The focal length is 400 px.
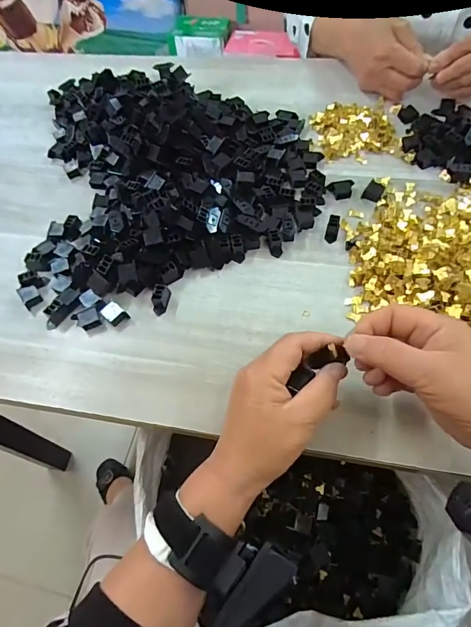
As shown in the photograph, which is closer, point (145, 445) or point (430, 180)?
point (145, 445)

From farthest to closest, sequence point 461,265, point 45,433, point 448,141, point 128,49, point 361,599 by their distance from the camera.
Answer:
point 128,49 → point 45,433 → point 448,141 → point 361,599 → point 461,265

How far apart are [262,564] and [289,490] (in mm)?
193

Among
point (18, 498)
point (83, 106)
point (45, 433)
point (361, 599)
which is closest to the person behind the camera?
point (361, 599)

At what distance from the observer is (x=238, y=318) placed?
391 millimetres

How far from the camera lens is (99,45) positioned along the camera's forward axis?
1656 millimetres

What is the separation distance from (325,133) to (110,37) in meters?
1.55

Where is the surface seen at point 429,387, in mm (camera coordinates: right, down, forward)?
(123, 47, 254)

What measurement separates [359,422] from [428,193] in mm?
285

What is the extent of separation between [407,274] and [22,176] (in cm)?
47.5

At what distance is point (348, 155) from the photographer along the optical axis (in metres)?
0.50

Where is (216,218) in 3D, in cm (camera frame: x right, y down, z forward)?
(-2.0, -10.1, 42.4)

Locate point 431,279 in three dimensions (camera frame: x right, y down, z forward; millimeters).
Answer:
(180, -32, 369)

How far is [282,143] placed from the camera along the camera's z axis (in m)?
0.50

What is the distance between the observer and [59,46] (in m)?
1.66

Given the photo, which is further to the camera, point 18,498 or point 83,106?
point 18,498

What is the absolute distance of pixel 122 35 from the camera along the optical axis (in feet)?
5.23

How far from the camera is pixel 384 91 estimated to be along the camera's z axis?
544 mm

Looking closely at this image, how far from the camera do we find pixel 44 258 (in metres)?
0.43

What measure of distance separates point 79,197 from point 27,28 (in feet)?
5.47

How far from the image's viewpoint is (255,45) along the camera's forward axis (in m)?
1.46

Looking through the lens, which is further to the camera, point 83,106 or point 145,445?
point 83,106

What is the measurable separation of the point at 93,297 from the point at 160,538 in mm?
234
